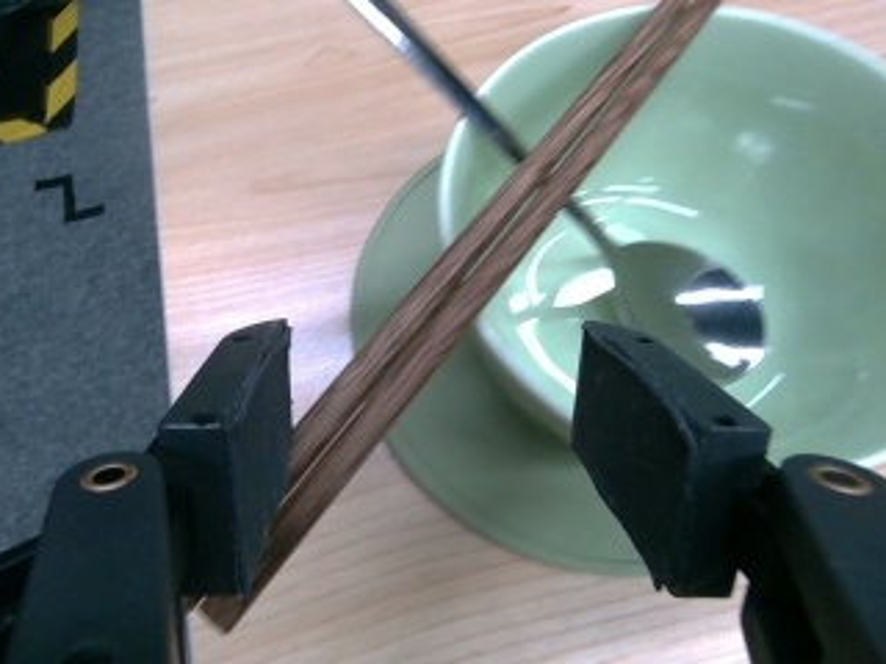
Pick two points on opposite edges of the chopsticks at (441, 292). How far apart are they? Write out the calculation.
True span ~ 1.2 cm
Edge pixels: (424, 279), (472, 317)
Span in the image = sqrt((472 - 424)**2 + (317 - 279)**2) = 61 px
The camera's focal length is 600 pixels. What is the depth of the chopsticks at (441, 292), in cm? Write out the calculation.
Distance = focal length * true span / span in the image = 600 * 1.2 / 61 = 11.8 cm
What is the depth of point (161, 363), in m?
0.89
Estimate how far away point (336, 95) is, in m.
0.24
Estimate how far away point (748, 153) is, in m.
0.17
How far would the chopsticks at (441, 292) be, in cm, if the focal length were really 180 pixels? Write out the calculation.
Distance = focal length * true span / span in the image = 180 * 1.2 / 61 = 3.5 cm
